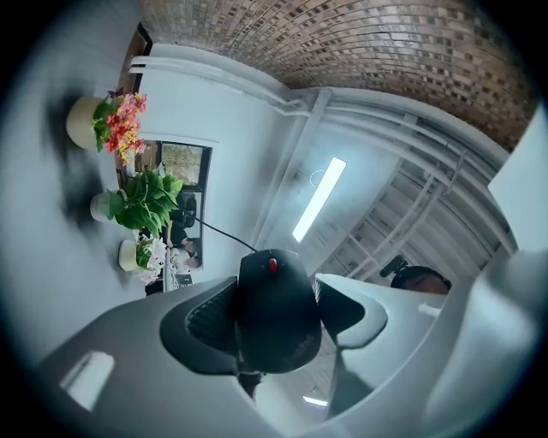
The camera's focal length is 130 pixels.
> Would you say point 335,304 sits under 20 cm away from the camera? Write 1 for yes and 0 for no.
1
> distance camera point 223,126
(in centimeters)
174.3 cm.
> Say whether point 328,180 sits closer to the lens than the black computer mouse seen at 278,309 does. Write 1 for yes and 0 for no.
0
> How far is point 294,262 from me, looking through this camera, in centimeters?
About 10.7 cm from the camera.
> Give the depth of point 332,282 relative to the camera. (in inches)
Roughly 3.4 in from the viewpoint.
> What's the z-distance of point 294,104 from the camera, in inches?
Maybe 67.1 in.
